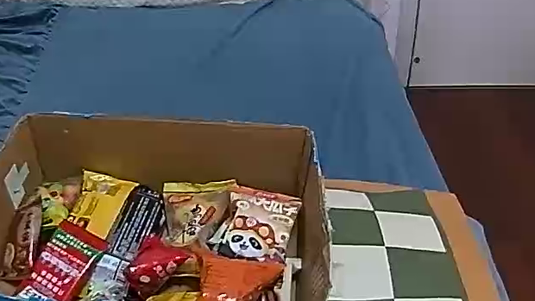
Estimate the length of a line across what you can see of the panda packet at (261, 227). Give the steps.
Physical size: about 6.8 cm
Opposite edges: (230, 218), (289, 235)
Size in the image = sqrt((289 - 230)^2 + (235 - 218)^2) = 61 px
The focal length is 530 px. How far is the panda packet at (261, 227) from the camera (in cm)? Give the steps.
Depth = focal length * physical size / size in the image = 530 * 6.8 / 61 = 59.1 cm
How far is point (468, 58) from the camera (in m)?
1.964
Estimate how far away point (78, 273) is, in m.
0.551
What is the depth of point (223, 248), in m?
0.548
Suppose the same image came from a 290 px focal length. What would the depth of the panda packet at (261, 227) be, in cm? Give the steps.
Depth = focal length * physical size / size in the image = 290 * 6.8 / 61 = 32.3 cm
